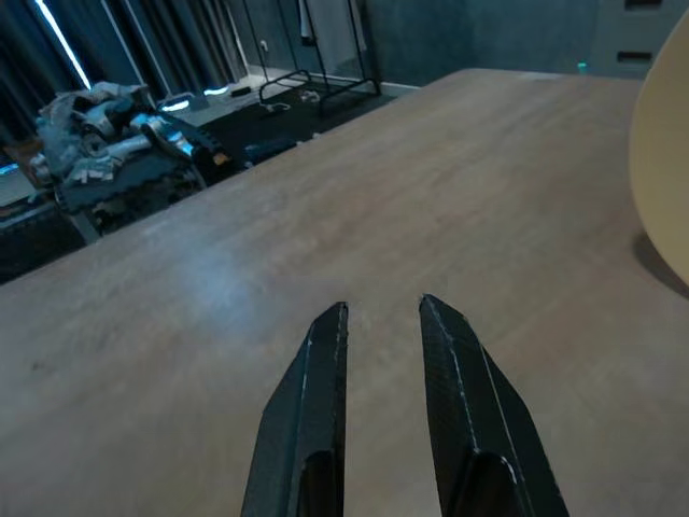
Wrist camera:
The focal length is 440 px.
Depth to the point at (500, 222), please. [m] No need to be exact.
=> 0.30 m
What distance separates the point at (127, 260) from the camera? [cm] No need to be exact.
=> 38 cm
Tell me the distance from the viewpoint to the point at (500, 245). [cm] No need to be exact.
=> 28 cm
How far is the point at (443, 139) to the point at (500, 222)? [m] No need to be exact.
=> 0.16 m
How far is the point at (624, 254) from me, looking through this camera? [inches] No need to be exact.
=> 10 in
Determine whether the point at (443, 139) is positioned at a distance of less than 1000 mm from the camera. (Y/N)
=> Y
